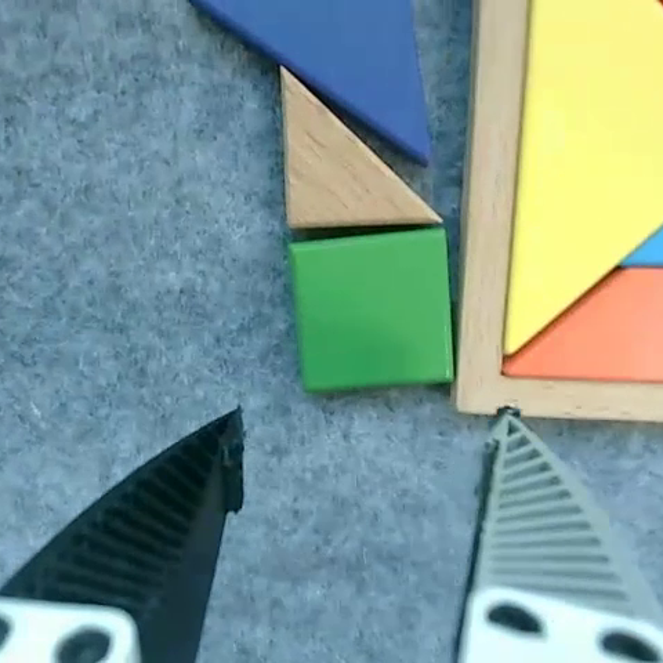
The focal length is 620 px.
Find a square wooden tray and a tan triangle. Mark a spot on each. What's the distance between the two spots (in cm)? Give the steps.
Square wooden tray: pixel (473, 209), depth ≈ 13.6 cm
Tan triangle: pixel (340, 177), depth ≈ 13.7 cm
Gap across the image ≈ 3.0 cm
Depth gap = 13.7 - 13.6 = 0.1 cm
Total distance = √(gap across the image² + depth gap²) = √(3.0² + 0.1²) = 3.0 cm
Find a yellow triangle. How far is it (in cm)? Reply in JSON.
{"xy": [609, 137], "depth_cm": 13.0}
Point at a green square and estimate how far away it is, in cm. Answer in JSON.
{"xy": [370, 308], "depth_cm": 14.2}
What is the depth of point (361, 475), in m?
0.160
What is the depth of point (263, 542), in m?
0.165
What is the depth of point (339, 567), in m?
0.165
